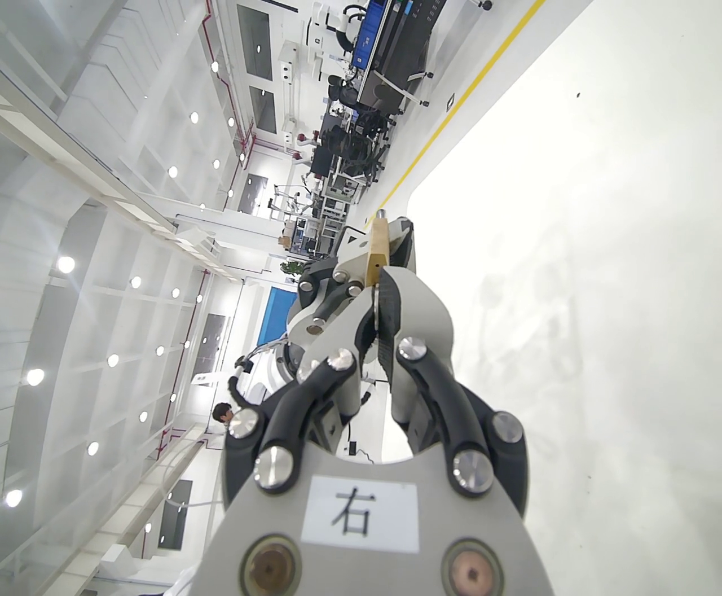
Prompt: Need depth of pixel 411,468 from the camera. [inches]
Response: 3 in from the camera.

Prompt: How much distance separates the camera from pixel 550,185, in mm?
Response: About 291 mm.

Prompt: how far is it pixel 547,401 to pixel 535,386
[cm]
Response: Close to 2 cm.

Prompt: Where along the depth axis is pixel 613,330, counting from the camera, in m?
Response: The depth is 0.20 m.

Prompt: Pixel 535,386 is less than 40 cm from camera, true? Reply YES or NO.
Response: YES

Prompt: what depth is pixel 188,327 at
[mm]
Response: 6775 mm, roughly.

